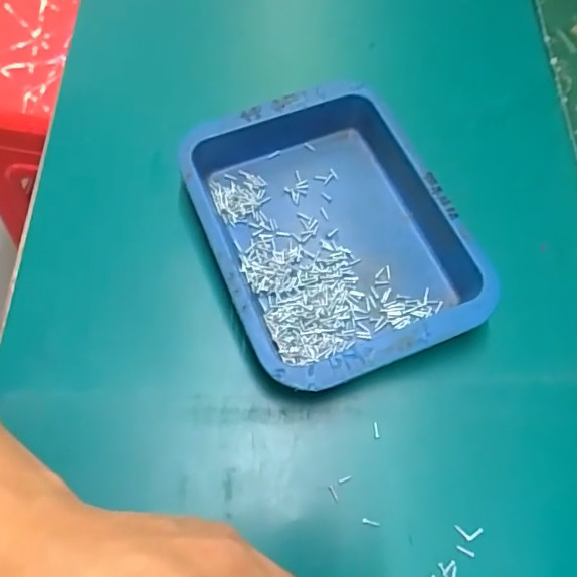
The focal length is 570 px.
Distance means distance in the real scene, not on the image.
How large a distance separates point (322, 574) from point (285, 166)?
209mm

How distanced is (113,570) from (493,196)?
269 millimetres

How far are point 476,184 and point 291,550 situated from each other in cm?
22.2

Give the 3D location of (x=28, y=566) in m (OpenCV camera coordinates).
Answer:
(-0.085, 0.091, 0.186)

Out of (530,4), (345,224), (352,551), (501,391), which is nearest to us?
(352,551)

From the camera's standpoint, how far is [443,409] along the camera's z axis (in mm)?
268

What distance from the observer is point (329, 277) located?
28.7cm

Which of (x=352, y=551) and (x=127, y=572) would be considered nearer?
(x=127, y=572)

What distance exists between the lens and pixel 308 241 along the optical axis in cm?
29.7

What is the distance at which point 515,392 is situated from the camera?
271 millimetres

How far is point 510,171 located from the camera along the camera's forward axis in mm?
331

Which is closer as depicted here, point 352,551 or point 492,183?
point 352,551

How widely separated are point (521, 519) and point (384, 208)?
0.17m

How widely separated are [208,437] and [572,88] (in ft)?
0.99

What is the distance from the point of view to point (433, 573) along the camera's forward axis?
23.8cm

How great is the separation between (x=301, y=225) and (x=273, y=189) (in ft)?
0.09

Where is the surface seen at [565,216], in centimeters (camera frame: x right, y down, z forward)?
(15.3, -4.0, 31.4)

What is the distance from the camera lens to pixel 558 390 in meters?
0.27

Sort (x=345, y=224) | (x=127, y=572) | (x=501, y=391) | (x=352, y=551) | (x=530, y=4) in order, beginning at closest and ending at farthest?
1. (x=127, y=572)
2. (x=352, y=551)
3. (x=501, y=391)
4. (x=345, y=224)
5. (x=530, y=4)

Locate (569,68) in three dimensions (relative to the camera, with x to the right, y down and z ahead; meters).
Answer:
(0.178, -0.139, 0.358)

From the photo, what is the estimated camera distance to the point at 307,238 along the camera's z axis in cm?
29.8

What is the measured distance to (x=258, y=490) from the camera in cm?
25.1

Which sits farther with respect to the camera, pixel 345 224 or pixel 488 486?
pixel 345 224
